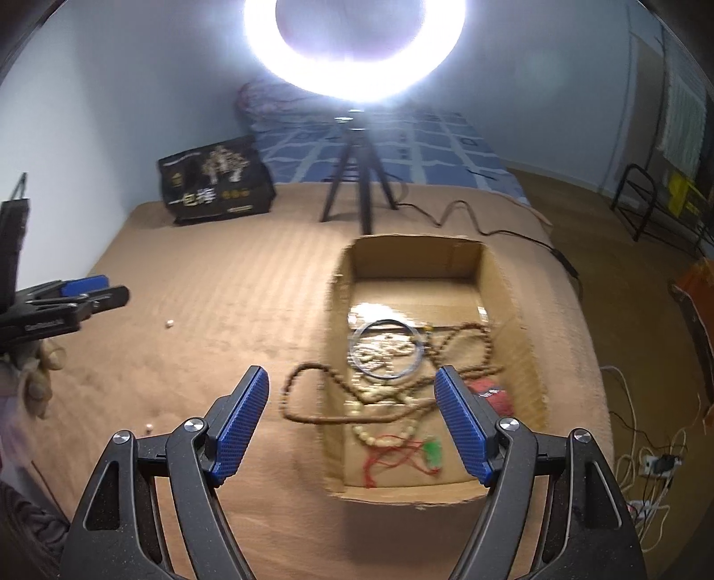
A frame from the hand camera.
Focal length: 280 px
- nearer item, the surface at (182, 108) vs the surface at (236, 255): surface at (236, 255)
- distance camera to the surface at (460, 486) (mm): 173
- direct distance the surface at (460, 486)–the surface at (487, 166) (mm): 736
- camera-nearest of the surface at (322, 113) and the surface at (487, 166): surface at (487, 166)
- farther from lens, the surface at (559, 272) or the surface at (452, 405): surface at (559, 272)
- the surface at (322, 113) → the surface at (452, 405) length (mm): 1135
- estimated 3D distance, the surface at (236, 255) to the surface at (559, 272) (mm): 520
